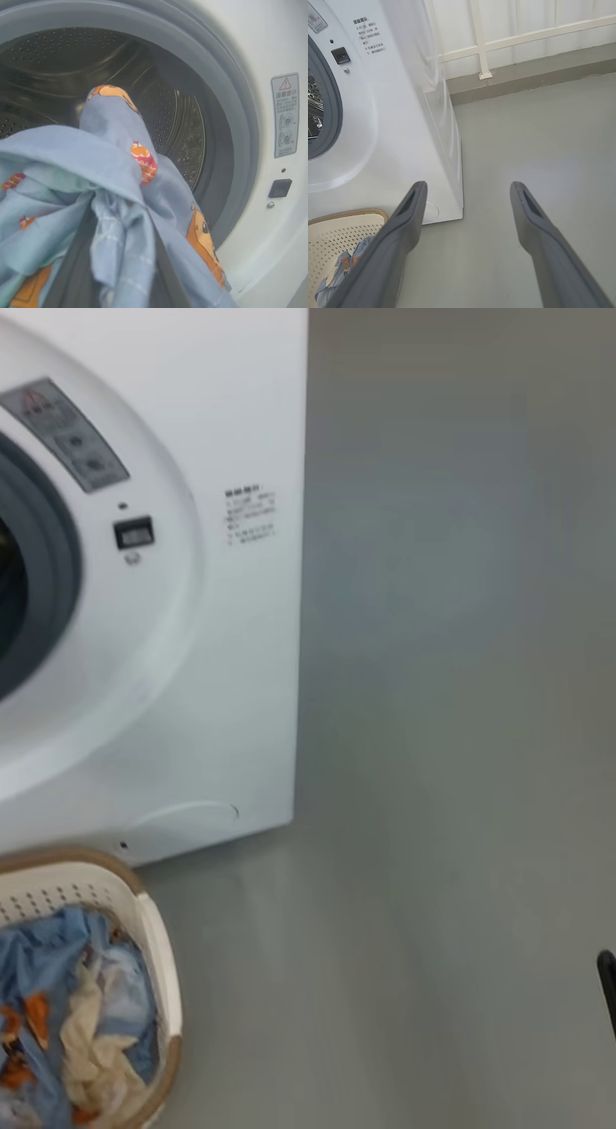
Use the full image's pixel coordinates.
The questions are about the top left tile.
Pixel (x=293, y=148) is at a depth of 22 cm.
The vector from pixel (x=283, y=189) to pixel (x=263, y=95) has a length of 11 cm.
In camera coordinates, pixel (x=284, y=140) has a depth of 22 cm.
